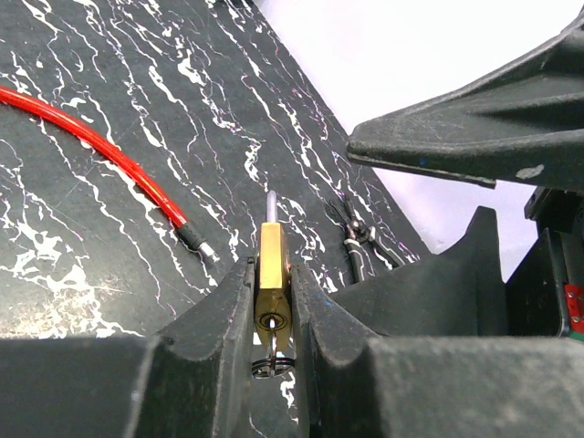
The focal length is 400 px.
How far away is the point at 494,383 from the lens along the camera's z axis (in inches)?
1.26

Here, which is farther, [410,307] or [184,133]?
[184,133]

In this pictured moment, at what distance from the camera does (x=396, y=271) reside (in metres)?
0.188

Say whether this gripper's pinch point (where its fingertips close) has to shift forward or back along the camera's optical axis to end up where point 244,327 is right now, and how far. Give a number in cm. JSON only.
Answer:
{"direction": "back", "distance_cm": 6.1}

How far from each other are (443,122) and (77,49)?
1.399 feet

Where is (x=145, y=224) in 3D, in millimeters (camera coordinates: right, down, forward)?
(-138, 5, 367)

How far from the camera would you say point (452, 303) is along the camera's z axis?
17.6cm

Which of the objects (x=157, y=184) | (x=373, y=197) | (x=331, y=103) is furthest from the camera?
(x=331, y=103)

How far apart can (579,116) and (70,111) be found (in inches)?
15.64

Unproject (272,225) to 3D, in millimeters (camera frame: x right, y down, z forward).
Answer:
(-7, 3, 143)

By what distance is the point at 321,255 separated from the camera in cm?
49.8

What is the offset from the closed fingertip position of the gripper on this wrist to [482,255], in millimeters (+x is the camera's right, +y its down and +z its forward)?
(102, -1, 49)

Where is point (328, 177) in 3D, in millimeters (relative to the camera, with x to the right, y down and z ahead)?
(53, -61, 583)

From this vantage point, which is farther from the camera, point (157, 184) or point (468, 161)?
point (157, 184)

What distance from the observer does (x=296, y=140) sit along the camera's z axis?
0.573 m

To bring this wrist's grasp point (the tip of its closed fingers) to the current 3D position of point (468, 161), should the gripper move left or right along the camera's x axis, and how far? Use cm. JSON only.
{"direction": "right", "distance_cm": 5.2}

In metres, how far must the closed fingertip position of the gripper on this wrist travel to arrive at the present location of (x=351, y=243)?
0.391

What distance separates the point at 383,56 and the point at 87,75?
0.437 metres

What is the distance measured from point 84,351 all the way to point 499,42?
635mm

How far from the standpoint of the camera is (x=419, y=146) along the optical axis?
0.337 feet

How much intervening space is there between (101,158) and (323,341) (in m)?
0.357

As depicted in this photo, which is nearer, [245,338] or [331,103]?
[245,338]

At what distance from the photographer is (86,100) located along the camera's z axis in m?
0.385

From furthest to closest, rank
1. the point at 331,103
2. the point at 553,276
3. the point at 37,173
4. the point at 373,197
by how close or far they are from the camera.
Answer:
the point at 331,103, the point at 373,197, the point at 37,173, the point at 553,276

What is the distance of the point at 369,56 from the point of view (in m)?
0.639

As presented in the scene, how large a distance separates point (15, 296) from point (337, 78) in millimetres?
577

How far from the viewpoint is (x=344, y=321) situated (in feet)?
0.289
